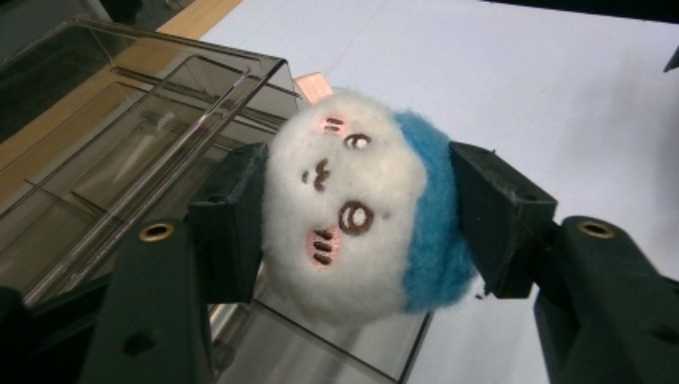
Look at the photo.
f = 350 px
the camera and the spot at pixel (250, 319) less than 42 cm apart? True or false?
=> True
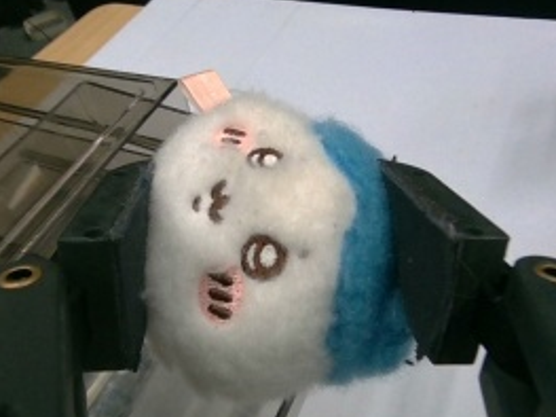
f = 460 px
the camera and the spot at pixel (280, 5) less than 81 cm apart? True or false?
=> True
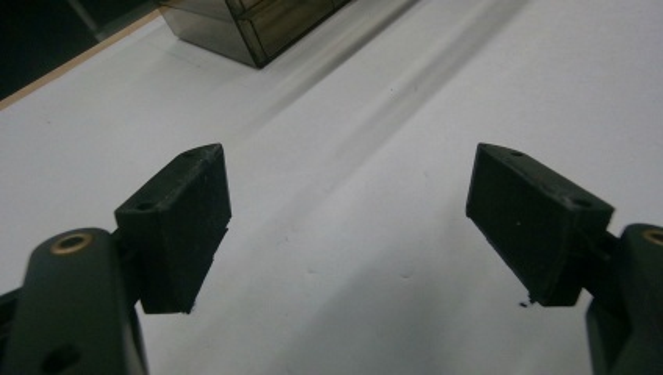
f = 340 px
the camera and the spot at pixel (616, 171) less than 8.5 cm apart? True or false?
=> False
